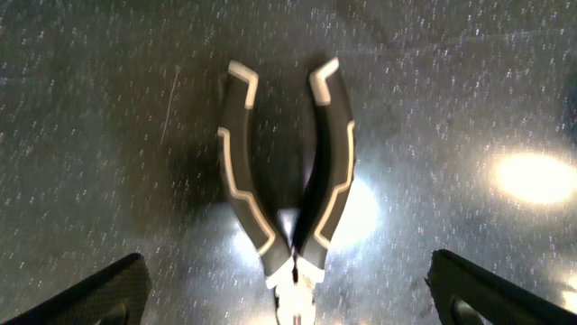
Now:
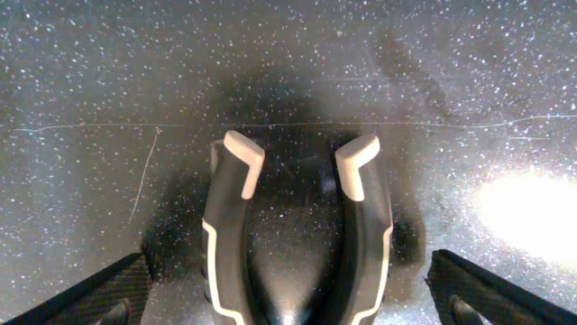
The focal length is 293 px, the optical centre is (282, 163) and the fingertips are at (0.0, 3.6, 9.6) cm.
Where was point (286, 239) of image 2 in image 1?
[279, 147]
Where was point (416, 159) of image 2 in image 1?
[369, 77]
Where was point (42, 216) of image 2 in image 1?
[97, 141]
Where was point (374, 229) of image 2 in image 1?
[340, 124]
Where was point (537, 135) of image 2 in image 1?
[455, 54]
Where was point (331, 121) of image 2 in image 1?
[304, 53]
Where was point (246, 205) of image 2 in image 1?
[248, 115]
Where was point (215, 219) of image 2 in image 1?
[228, 124]
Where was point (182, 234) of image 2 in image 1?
[201, 151]
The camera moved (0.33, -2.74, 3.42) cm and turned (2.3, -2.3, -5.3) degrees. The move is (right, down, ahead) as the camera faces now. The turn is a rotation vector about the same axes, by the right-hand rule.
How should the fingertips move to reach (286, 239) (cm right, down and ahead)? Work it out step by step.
Same point in image 1: (279, 147)
Lens distortion: small
Corrected for the turn = (279, 147) rotated by (-2.3, 2.3, 5.3) degrees = (292, 159)
Parallax in y = 159 - 239 = -80 px
Pixels from centre = 159 - 163 = -4 px
Depth = (focal length * move down - pixels from centre * move ahead) / parallax = (293 * (-2.74) - (-4) * 3.42) / (-80) = (-802.82 - (-13.68)) / (-80) = -789.14 / (-80) = 9.9 cm
Right of the camera = (x - centre x) * depth / focal length = (286 - 282) * 9.9 / 293 = 0.1 cm
Down from the camera = (y - centre y) * depth / focal length = (239 - 163) * 9.9 / 293 = 2.6 cm
Offset = (right, down, depth) - fingertips = (0.1, 2.6, 9.9) - (0.0, 3.6, 9.6) = (0.1, -1.0, 0.3) cm
Between the fingers? maybe
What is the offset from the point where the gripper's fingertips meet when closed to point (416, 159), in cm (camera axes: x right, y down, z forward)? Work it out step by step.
Same point in image 1: (369, 77)
Lens distortion: small
Corrected for the turn = (369, 77) rotated by (-2.3, 2.3, 5.3) degrees = (388, 97)
Parallax in y = 97 - 159 = -62 px
Pixels from centre = 97 - 163 = -66 px
Depth = (focal length * move down - pixels from centre * move ahead) / parallax = (293 * (-2.74) - (-66) * 3.42) / (-62) = (-802.82 - (-225.72)) / (-62) = -577.1 / (-62) = 9.3 cm
Right of the camera = (x - centre x) * depth / focal length = (416 - 282) * 9.3 / 293 = 4.3 cm
Down from the camera = (y - centre y) * depth / focal length = (159 - 163) * 9.3 / 293 = -0.1 cm
Offset = (right, down, depth) - fingertips = (4.3, -0.1, 9.3) - (0.0, 3.6, 9.6) = (4.3, -3.7, -0.3) cm
Between the fingers? no
